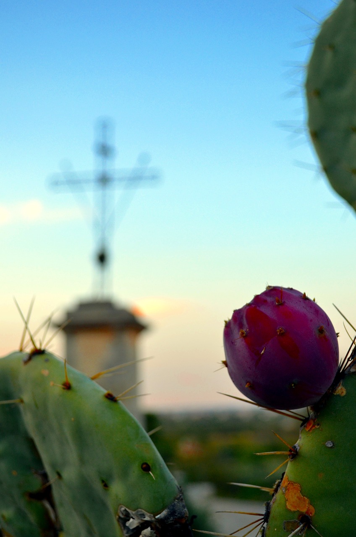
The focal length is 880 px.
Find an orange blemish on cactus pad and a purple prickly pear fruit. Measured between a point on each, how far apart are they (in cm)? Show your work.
Orange blemish on cactus pad: pixel (296, 497), depth ≈ 43.0 cm
Purple prickly pear fruit: pixel (281, 349), depth ≈ 42.2 cm
Gap in the image plane ≈ 7.3 cm
Depth gap = 43.0 − 42.2 = 0.8 cm
Distance = √(gap in the image plane² + depth gap²) = √(7.3² + 0.8²) = 7.3 cm
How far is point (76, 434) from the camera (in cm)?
50.5
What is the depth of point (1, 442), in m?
0.608
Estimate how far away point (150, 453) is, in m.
0.480
